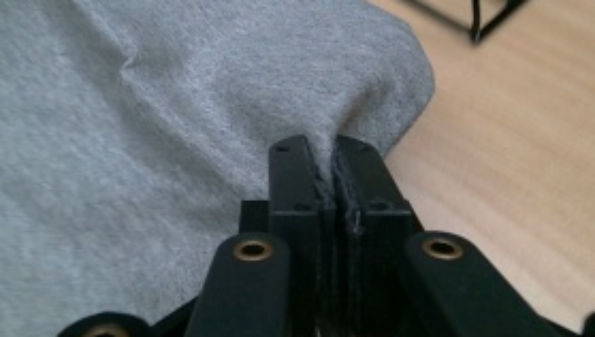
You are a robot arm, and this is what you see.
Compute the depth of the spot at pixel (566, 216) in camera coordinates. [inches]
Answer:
around 6.5 in
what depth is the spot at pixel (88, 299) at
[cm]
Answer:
around 14.1 cm
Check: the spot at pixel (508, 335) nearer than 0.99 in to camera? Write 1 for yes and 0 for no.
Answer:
0
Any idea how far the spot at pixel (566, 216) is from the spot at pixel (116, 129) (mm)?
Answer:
around 167 mm
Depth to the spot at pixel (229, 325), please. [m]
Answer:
around 0.056 m
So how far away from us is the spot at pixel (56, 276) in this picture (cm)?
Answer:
around 14.9 cm
